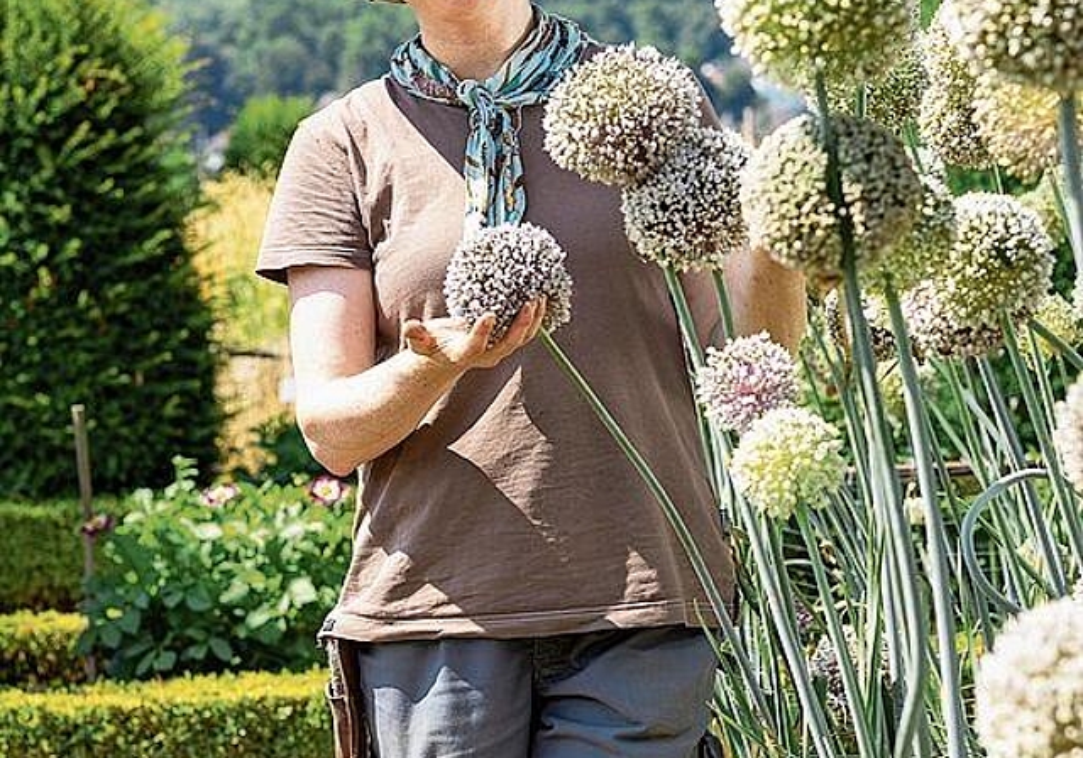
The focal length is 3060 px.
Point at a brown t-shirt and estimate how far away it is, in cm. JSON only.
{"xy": [511, 425], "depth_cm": 353.5}
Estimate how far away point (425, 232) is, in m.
3.51
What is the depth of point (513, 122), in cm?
357.5
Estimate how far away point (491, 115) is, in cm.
357.0
